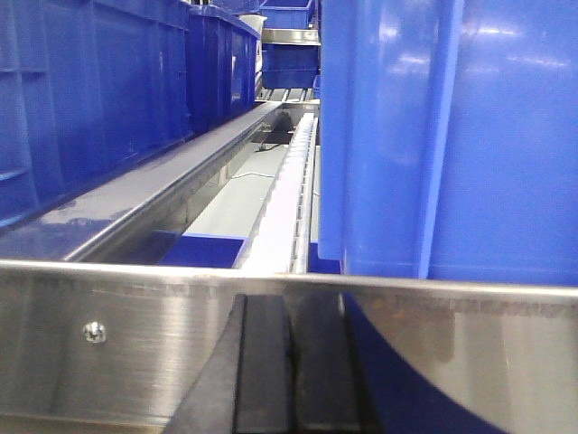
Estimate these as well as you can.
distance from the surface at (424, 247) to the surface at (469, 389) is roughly 6.2 cm
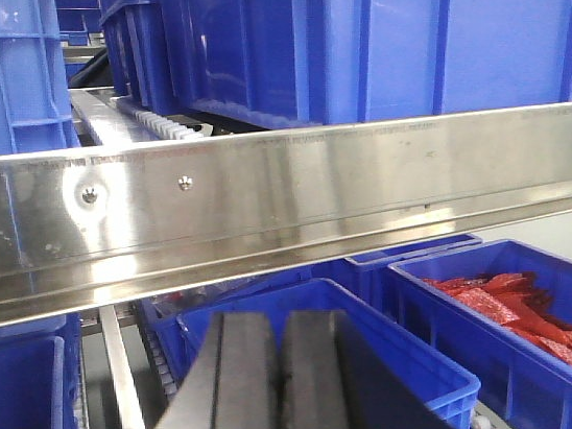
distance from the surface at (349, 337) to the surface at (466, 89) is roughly 35.6 cm
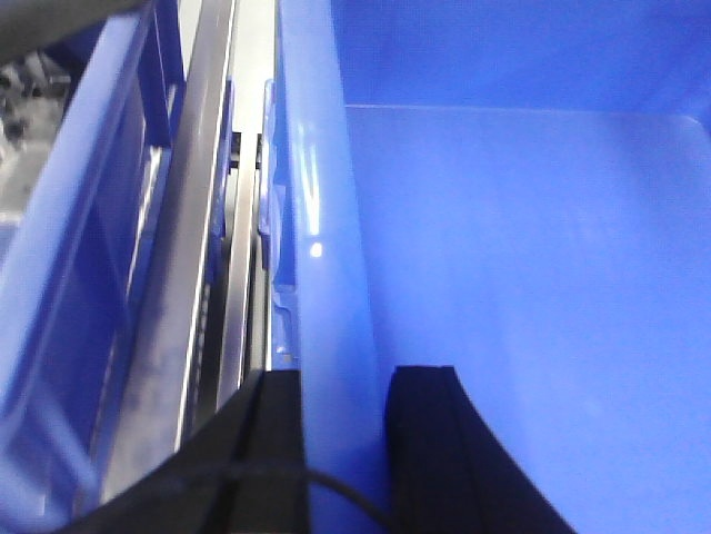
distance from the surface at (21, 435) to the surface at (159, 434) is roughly 12.6 cm
